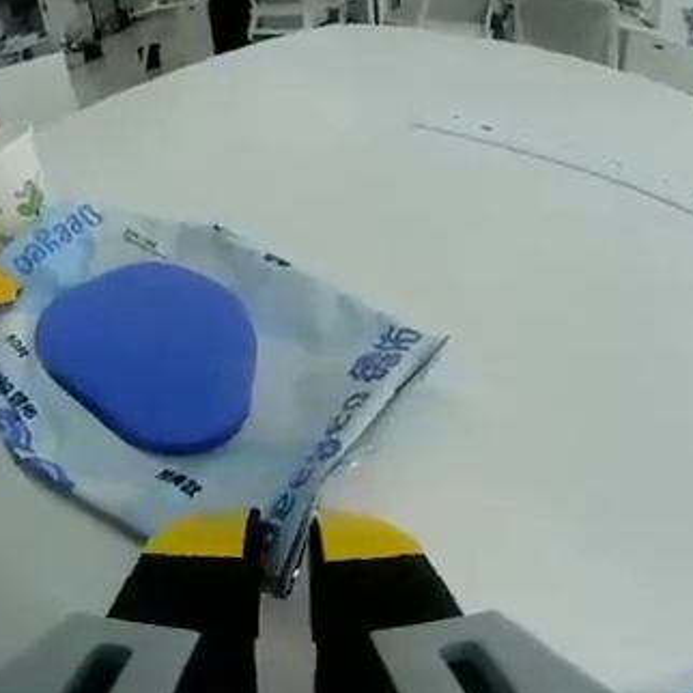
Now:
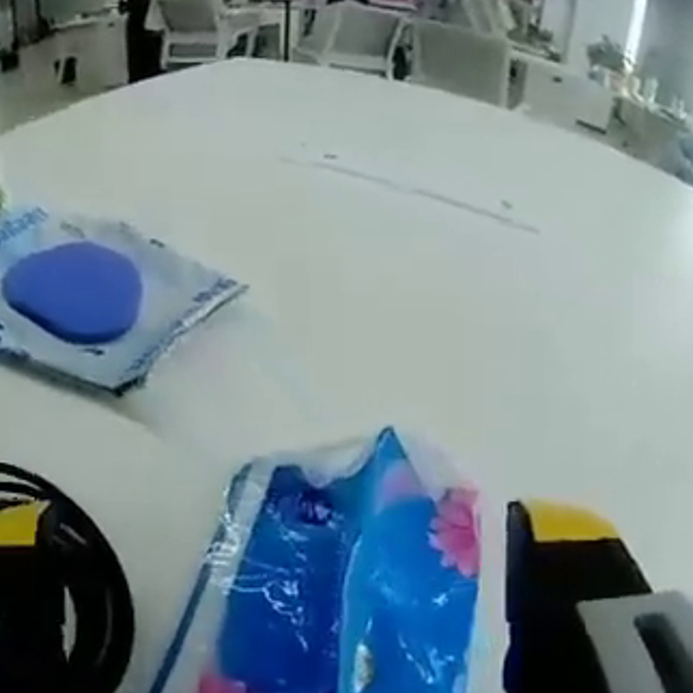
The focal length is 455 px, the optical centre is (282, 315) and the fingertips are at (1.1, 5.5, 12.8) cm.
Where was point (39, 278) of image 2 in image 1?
[92, 327]
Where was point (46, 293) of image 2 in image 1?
[102, 356]
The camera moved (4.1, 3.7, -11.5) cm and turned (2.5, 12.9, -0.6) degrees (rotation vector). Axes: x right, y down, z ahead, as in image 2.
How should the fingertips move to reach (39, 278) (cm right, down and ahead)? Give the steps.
Match in image 1: (92, 327)
Lens distortion: too large to triangulate
Estimated depth ≈ 27.5 cm
Right of the camera ≈ -16.4 cm
Down from the camera ≈ -2.5 cm
Offset = (right, down, depth) - fingertips = (-16.4, -2.5, 27.5) - (1.1, 5.5, 12.8) = (-17.5, -8.0, 14.7) cm
Between the fingers? no
